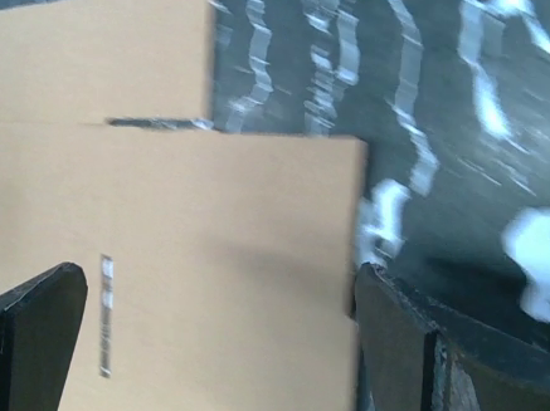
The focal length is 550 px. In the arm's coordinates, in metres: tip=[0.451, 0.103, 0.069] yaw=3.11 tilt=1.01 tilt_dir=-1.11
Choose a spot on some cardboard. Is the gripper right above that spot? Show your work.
Cardboard: pixel (34, 186)
Spot straight below the gripper: (312, 256)
Error right in the picture ≈ -0.163 m
Error up in the picture ≈ 0.026 m
Picture right, in the arm's axes = (cos(yaw), sin(yaw)) = (cos(3.11), sin(3.11)) = (-1.000, 0.032)
Picture up, in the arm's axes = (-sin(yaw), cos(yaw)) = (-0.032, -1.000)
Move = error right · picture right + error up · picture up = -0.163 · (-1.000, 0.032) + 0.026 · (-0.032, -1.000) = (0.162, -0.031) m
Target = tip + move = (0.451, 0.103) + (0.162, -0.031) = (0.613, 0.072) m
Distance to move = √(0.162² + (-0.031)²) = 0.165 m
Lined up (within 0.02 m)? 0.165 ≥ 0.02, so no
